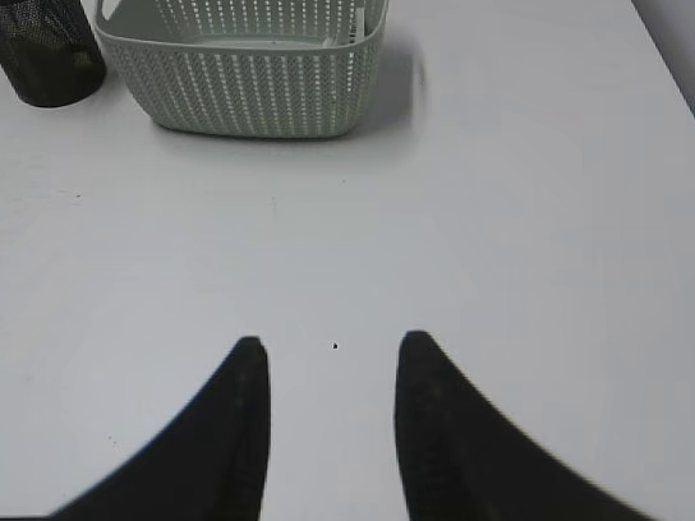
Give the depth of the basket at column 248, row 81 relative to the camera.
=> 0.418m
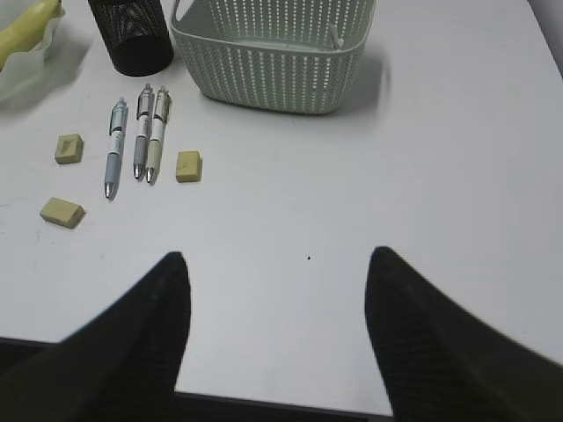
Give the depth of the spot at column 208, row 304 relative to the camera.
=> 0.343m
